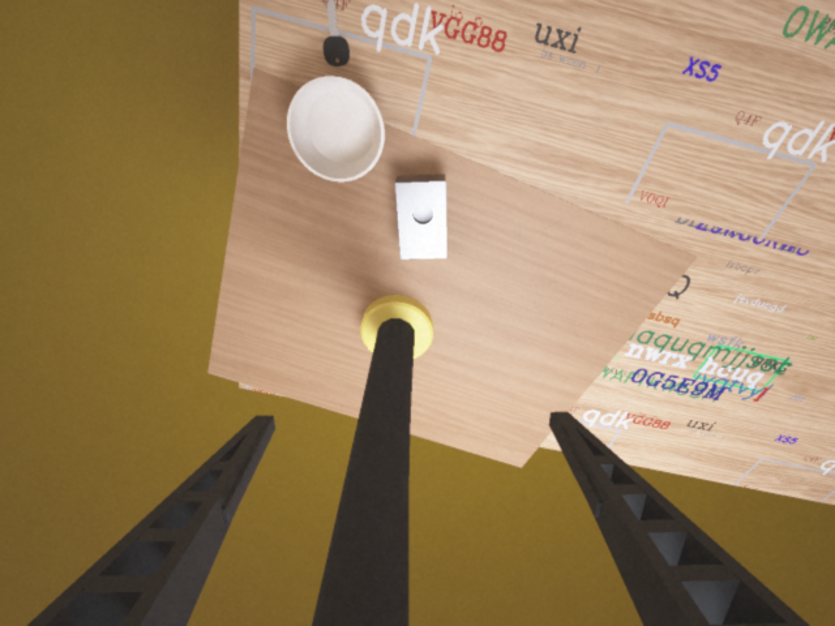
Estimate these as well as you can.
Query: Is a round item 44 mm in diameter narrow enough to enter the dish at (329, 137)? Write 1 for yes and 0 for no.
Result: 1
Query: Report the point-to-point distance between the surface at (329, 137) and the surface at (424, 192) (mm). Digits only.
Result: 109
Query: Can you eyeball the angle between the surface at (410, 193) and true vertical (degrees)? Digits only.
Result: 90
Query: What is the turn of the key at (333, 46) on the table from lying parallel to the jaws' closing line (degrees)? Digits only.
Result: 90
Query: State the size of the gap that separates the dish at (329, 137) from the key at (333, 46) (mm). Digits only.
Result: 13
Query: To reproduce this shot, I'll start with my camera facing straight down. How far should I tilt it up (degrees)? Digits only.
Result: 32
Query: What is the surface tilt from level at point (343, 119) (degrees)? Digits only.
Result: 0
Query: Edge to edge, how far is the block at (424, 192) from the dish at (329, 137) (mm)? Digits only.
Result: 25
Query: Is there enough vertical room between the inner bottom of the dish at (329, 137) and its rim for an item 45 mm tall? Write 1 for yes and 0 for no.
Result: 0
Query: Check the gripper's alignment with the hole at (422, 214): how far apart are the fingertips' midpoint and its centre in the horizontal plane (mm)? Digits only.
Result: 62
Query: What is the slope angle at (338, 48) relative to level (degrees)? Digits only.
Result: 0
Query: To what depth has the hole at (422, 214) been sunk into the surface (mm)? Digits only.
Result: 9
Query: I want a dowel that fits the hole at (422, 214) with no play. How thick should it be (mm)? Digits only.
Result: 21
